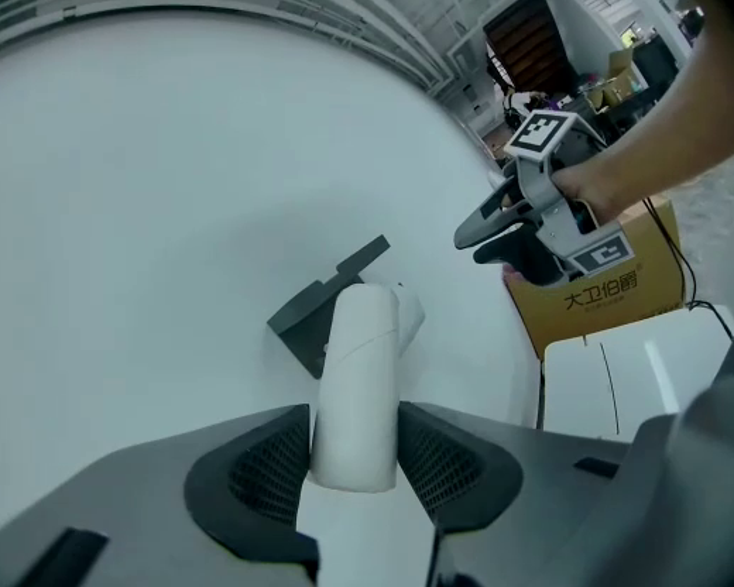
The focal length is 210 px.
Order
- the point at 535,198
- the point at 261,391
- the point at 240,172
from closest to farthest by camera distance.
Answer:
the point at 535,198 → the point at 261,391 → the point at 240,172

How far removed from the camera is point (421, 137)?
3.251 feet

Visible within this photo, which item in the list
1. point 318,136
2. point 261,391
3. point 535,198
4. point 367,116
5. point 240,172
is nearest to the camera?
point 535,198

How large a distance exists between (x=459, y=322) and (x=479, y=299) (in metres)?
0.20

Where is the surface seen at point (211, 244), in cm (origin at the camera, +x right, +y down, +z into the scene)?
(-19.9, -6.5, 23.1)

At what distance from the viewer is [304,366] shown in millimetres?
257

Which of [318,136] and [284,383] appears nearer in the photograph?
[284,383]

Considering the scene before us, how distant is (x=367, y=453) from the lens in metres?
0.08

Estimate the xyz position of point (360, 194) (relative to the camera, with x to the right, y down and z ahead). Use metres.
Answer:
(-0.012, -0.224, 0.455)

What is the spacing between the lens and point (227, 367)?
0.670 ft

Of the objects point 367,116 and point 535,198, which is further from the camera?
point 367,116

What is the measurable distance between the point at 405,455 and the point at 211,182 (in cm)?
38.7

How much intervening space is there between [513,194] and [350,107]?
72.9cm

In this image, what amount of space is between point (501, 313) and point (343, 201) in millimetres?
745

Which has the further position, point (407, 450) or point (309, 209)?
point (309, 209)

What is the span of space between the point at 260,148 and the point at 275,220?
0.17 m

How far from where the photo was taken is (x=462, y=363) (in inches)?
19.26

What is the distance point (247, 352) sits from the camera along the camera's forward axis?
0.22 meters

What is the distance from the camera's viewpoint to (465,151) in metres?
1.79

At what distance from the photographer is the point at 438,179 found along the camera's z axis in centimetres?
84.9

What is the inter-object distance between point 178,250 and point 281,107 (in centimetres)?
45.1

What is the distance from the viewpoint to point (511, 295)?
97.0cm

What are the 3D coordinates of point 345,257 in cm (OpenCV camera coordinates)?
(-3.7, -6.3, 36.3)
